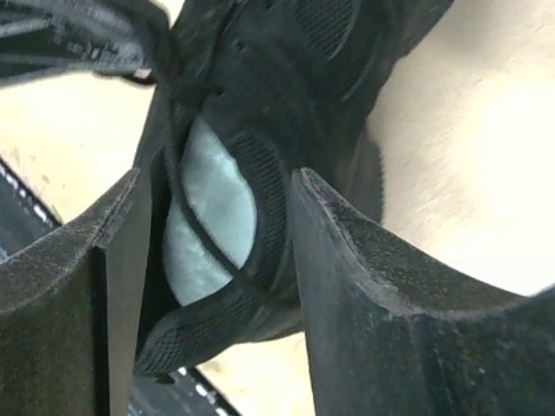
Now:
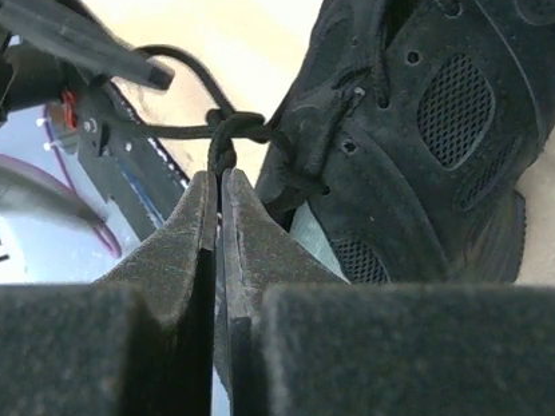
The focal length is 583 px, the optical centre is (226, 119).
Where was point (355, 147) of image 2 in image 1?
[244, 46]
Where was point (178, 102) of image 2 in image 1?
[26, 119]
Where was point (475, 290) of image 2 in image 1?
on the gripper
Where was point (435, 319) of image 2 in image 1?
on the gripper
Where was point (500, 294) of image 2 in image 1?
on the gripper
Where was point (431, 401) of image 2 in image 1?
on the gripper
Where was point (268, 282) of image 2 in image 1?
on the gripper
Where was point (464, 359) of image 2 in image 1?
on the gripper
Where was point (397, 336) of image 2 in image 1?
on the gripper
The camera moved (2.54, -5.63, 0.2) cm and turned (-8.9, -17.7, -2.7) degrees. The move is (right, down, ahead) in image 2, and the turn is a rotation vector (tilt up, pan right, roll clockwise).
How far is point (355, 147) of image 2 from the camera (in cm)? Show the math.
Same point in image 1: (244, 46)
Lens distortion: small
Corrected for the turn = (244, 46) rotated by (8.9, 17.7, 2.7) degrees = (442, -51)
Shift in y = -51 − 147 = -198 px
Pixels from centre = -51 − 119 = -170 px
Depth = (focal length × move down − pixels from centre × move ahead) ÷ shift = (583 × (-5.63) − (-170) × 0.2) ÷ (-198) = (-3282.29 − (-34)) ÷ (-198) = -3248.29 ÷ (-198) = 16.4 cm
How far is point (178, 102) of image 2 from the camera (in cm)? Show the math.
Same point in image 1: (26, 119)
Lens distortion: small
Corrected for the turn = (26, 119) rotated by (8.9, 17.7, 2.7) degrees = (215, 25)
Shift in y = 25 − 102 = -77 px
Pixels from centre = 25 − 119 = -94 px
Depth = (focal length × move down − pixels from centre × move ahead) ÷ shift = (583 × (-5.63) − (-94) × 0.2) ÷ (-77) = (-3282.29 − (-18.8)) ÷ (-77) = -3263.49 ÷ (-77) = 42.4 cm
